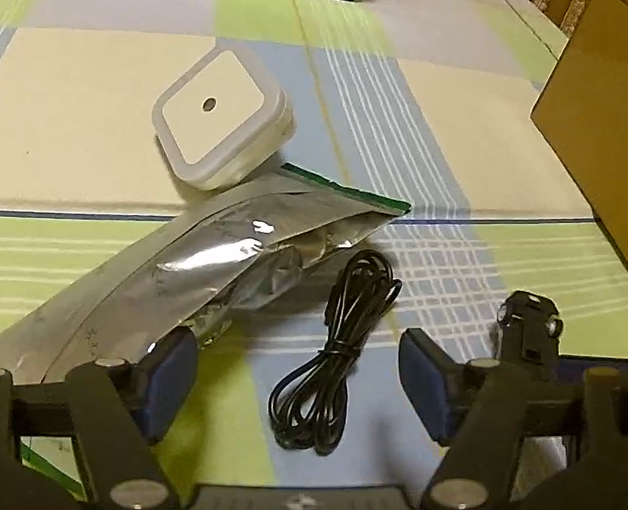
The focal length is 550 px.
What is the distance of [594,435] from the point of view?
0.072 metres

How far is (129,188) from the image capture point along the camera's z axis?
0.866ft

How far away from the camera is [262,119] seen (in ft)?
0.808

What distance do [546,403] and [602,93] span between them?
33.3cm

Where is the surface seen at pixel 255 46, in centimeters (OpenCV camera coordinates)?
(-4.3, -15.2, 37.9)

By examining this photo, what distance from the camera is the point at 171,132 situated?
267mm

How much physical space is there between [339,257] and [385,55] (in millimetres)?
225

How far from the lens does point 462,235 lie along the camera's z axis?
30.8cm

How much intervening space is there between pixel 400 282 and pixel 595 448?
0.644 feet

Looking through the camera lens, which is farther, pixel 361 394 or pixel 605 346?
pixel 605 346

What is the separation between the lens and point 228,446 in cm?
19.6

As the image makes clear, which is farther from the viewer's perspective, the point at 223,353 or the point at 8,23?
the point at 8,23

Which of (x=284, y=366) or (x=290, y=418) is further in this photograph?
(x=284, y=366)

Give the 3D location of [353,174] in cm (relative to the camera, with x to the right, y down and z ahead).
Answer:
(2.3, -4.7, 31.6)

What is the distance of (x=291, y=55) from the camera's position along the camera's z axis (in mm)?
384

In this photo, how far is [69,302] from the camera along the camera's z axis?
17.5 centimetres

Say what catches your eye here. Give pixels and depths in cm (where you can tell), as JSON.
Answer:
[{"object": "foil pouch", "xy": [184, 276], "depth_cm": 17.6}, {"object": "black cable", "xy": [334, 357]}]

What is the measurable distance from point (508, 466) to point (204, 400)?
15.6 centimetres
